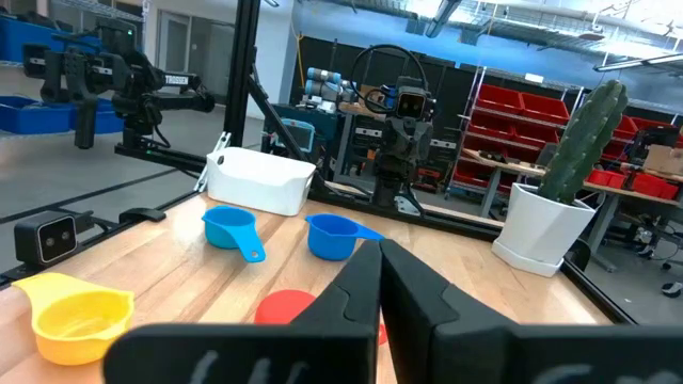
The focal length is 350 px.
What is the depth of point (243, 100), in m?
0.726
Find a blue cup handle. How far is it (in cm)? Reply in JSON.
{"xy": [245, 235], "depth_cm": 45.2}
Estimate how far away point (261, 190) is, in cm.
62.5
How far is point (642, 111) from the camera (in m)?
4.059
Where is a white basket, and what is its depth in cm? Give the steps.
Location: (259, 180)
Edges: (207, 169), (307, 191)
Apparent size = √((307 − 207)² + (191 − 169)²) = 102 px
Physical size ≈ 18.7 cm
Distance from the camera = focal length × physical size / apparent size = 350 × 18.7 / 102 = 64.2 cm
